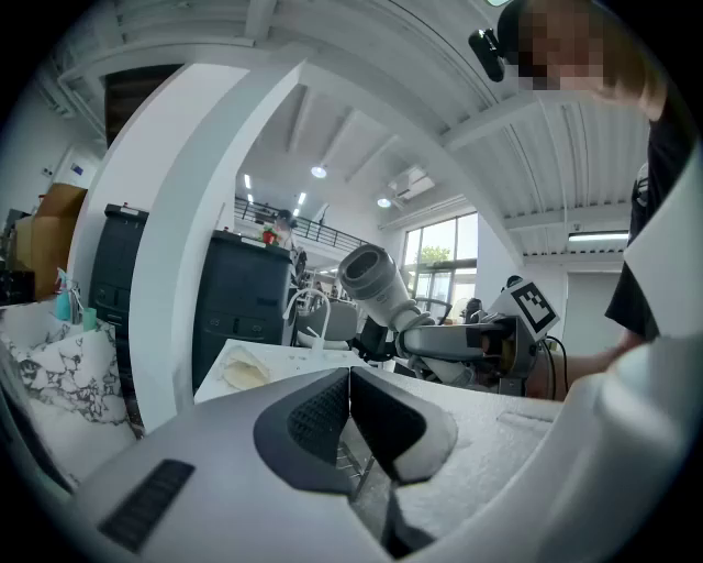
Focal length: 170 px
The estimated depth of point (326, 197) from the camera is 6.24 metres.
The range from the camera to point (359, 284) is 0.19 metres.
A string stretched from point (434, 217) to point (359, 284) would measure 7.14 metres.
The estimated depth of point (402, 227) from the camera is 7.31 metres.
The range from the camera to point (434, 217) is 5.95 metres.
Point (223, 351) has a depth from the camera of 0.58 metres.
